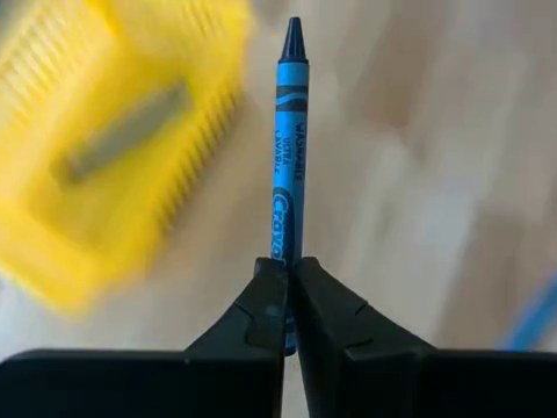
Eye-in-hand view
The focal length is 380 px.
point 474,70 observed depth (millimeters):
210
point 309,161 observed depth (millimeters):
207
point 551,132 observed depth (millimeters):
198
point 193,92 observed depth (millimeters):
216
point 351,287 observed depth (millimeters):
190
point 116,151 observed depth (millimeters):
212
